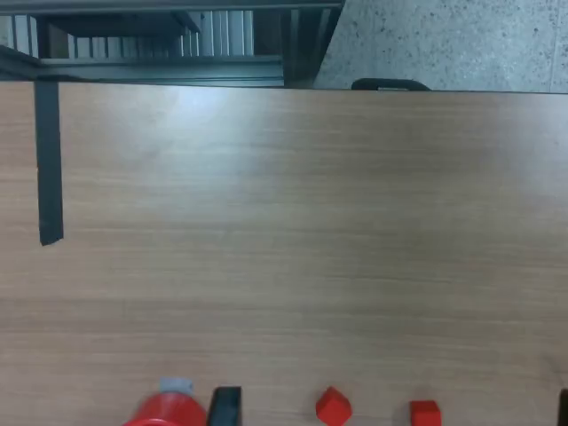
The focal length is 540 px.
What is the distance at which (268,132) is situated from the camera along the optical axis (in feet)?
1.716

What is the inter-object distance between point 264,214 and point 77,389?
0.260 meters

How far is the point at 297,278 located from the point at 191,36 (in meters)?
0.665

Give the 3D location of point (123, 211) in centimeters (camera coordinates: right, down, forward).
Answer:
(-15.6, -0.3, 53.3)

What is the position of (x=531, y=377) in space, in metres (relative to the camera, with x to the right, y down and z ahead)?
(0.248, 0.163, 0.549)

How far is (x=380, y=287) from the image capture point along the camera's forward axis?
540mm

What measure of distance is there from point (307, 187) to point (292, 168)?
2.4 cm

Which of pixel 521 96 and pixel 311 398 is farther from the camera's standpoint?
pixel 311 398

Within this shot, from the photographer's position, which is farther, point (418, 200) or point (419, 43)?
point (419, 43)

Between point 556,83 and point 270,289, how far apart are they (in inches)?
41.02

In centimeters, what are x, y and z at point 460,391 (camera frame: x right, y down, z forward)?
(17.8, 17.8, 55.1)

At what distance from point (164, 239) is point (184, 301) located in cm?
6.5

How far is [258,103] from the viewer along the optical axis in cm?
52.0

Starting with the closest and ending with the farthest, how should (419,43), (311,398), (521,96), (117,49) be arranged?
(521,96) → (311,398) → (117,49) → (419,43)

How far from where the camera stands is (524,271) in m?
0.537

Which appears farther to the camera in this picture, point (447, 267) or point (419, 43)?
point (419, 43)

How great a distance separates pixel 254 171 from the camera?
0.528 m

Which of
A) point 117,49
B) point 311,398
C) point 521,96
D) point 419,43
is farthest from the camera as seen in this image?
point 419,43

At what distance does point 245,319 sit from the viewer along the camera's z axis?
0.545 metres

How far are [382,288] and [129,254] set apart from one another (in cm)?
25.3

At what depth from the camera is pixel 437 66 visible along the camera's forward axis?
1.264 metres

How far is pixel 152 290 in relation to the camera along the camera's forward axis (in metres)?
0.542

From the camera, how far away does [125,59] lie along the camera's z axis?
1.009m
